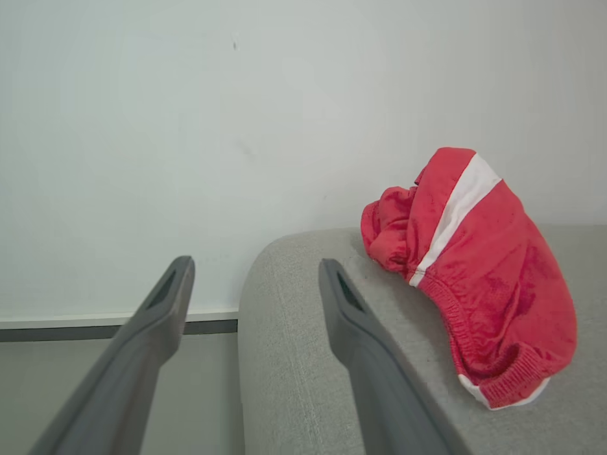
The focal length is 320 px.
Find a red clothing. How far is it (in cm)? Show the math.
Pixel: (472, 273)
Edge pixels: (414, 186), (552, 376)
Apparent size = √((552 - 414)² + (376 - 186)²) = 235 px
True size ≈ 20.8 cm
Depth = focal length × true size / apparent size = 320 × 20.8 / 235 = 28.3 cm
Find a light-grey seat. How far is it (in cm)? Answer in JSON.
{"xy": [593, 390], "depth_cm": 22.1}
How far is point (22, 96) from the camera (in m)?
0.478
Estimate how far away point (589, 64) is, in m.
0.538
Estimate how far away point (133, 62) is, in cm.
47.4
